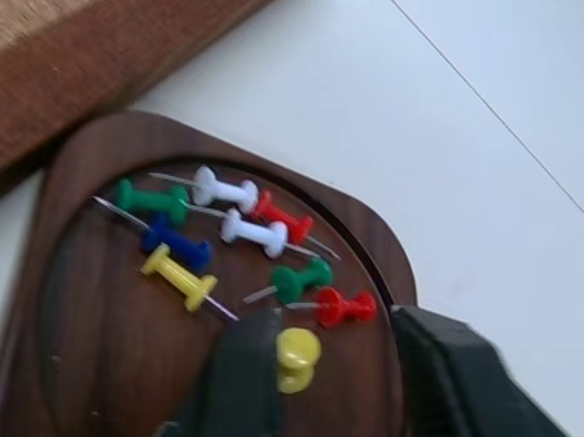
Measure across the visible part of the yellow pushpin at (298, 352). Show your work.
Real size ≈ 1.4 cm
Endpoints: (298, 328), (298, 392)
Apparent size = 392 - 328 = 64 px
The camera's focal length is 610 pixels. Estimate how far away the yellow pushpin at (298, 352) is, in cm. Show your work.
Depth = focal length * real size / apparent size = 610 * 1.4 / 64 = 13.3 cm
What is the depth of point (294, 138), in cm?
17.2
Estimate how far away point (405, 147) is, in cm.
20.1
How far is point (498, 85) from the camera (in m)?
0.258
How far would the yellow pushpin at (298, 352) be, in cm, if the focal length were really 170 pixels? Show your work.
Depth = focal length * real size / apparent size = 170 * 1.4 / 64 = 3.7 cm
